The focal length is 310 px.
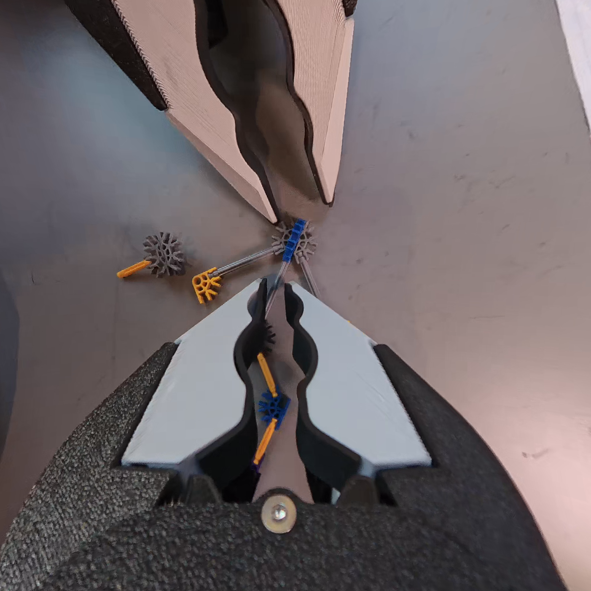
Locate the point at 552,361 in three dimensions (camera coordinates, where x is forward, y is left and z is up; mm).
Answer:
(153, -123, -33)

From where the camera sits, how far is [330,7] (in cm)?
10.6

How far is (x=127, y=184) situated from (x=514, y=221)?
0.198 meters

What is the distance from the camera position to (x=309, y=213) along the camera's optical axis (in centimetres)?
16.1

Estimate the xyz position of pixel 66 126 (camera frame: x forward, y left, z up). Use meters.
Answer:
(0.168, 0.126, 0.091)

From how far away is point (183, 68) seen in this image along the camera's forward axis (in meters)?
0.111

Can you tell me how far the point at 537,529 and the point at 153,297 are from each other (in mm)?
165

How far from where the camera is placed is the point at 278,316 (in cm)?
15.8

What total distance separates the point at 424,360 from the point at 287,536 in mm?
125

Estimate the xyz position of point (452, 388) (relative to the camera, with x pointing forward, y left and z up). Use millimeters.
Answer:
(153, -77, -47)

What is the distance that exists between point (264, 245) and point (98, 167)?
0.331 feet

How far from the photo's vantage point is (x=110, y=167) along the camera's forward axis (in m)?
0.166

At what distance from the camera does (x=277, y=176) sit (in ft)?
0.536

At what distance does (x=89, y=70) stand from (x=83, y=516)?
0.214 m

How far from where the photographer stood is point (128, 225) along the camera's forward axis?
0.164 meters

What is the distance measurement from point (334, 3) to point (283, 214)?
78 millimetres

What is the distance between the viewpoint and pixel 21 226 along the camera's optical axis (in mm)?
165

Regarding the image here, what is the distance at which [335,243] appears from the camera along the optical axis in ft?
0.525
